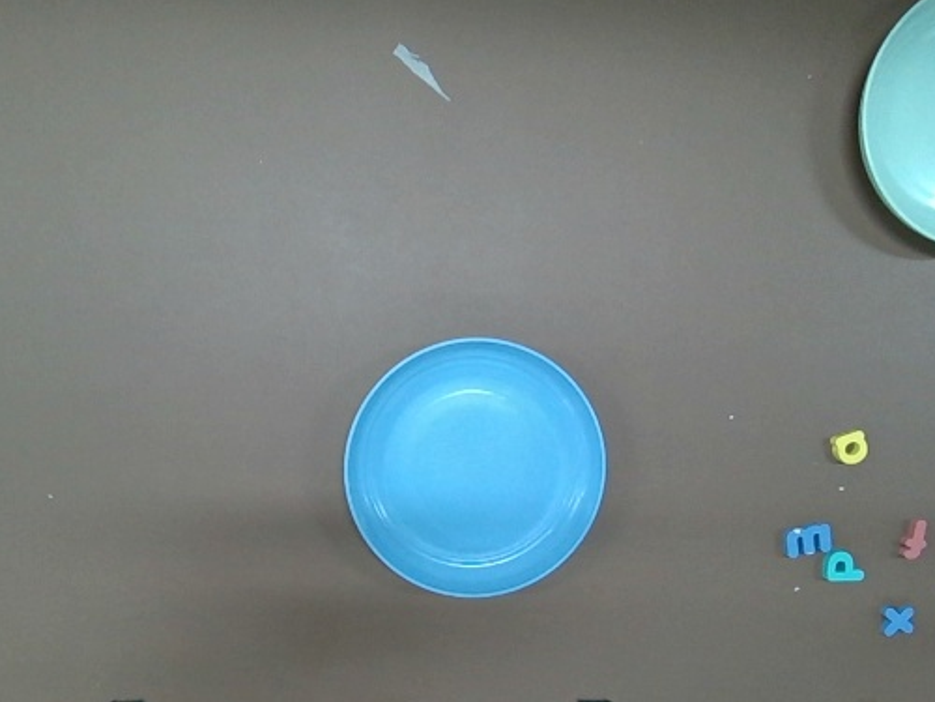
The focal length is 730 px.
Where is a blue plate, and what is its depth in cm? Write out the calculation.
Location: (475, 470)
Opposite edges: (343, 468), (606, 468)
Span in pixels = 606 − 343 = 263 px
Real span ≈ 20.0 cm
Depth = focal length × real span ÷ span in pixels = 730 × 20.0 ÷ 263 = 55.5 cm
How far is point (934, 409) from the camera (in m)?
0.577
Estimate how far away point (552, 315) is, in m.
0.558
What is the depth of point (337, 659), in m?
0.586
